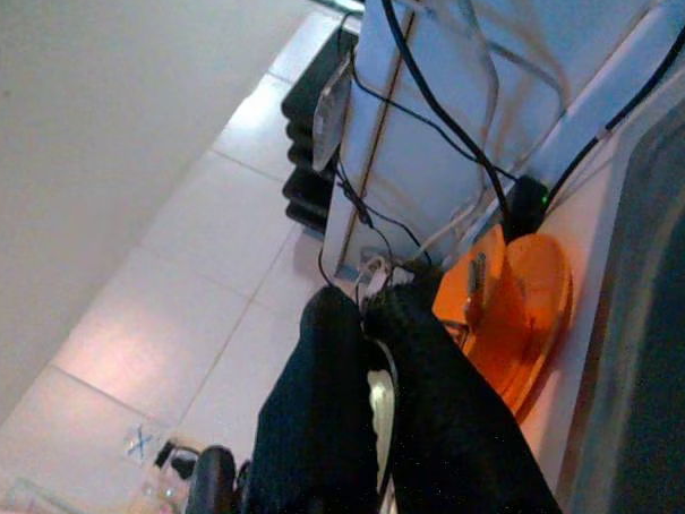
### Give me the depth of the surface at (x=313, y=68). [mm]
632 mm

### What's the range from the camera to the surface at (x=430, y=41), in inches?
15.9 in

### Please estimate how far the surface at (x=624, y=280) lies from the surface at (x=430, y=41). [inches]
10.3 in

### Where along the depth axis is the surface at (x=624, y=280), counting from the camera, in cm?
27.7 cm

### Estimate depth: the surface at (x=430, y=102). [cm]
35.8 cm

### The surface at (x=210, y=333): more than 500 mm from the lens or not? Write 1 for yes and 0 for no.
1

